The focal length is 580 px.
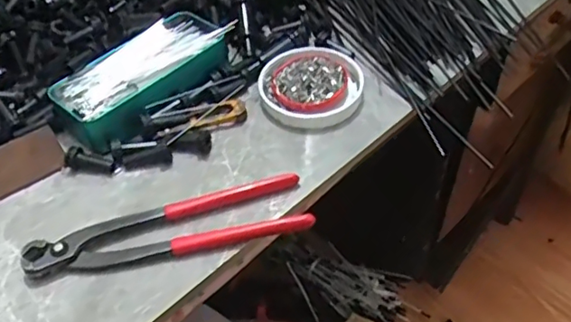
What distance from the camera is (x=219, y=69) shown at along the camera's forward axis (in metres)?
0.521

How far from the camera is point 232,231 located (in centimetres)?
41.2

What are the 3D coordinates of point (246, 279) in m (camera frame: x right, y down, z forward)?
(-0.086, 0.259, 1.271)

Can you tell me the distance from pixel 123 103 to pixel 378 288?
85.3 cm

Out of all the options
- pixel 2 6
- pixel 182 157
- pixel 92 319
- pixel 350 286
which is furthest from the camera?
pixel 350 286

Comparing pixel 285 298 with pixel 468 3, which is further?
pixel 285 298

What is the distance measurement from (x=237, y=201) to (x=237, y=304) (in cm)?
90.4

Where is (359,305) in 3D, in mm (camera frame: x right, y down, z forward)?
(153, 300, 1207)

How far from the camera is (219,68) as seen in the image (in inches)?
20.50

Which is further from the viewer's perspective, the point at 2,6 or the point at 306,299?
the point at 306,299

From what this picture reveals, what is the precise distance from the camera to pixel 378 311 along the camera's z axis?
3.926 feet

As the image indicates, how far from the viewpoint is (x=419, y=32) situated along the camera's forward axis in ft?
1.798

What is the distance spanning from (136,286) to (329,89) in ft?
0.747

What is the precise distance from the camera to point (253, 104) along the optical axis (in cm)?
51.2

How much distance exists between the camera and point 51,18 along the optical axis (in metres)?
0.539

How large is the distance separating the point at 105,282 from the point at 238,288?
908 mm

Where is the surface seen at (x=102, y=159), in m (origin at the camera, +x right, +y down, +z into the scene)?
(-0.148, -0.001, 0.468)

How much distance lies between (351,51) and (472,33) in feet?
0.388

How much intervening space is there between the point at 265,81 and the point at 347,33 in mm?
112

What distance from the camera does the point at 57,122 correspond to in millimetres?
499

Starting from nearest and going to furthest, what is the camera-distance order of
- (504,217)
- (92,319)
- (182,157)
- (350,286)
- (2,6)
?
1. (92,319)
2. (182,157)
3. (2,6)
4. (350,286)
5. (504,217)

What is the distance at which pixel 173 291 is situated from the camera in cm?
38.9

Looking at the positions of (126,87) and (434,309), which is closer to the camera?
(126,87)
